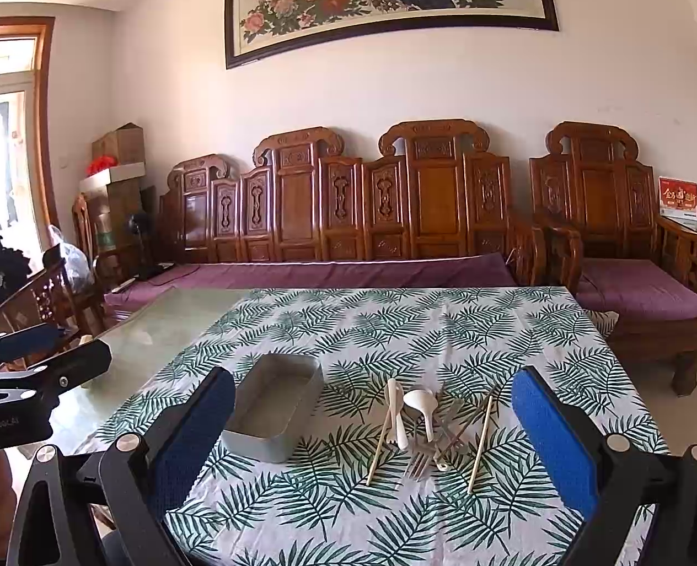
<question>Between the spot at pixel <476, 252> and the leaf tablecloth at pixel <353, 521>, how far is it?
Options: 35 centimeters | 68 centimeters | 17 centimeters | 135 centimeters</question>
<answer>135 centimeters</answer>
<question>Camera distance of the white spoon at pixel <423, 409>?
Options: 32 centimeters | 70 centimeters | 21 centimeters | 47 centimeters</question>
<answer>47 centimeters</answer>
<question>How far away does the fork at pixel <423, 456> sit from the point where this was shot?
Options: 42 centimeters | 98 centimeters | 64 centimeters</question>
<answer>42 centimeters</answer>
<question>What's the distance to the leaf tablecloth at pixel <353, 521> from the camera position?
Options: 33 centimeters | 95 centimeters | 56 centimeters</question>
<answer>33 centimeters</answer>
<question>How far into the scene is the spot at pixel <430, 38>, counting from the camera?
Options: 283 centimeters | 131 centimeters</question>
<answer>131 centimeters</answer>
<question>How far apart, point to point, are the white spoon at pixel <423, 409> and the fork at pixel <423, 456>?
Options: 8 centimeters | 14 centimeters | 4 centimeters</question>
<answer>8 centimeters</answer>
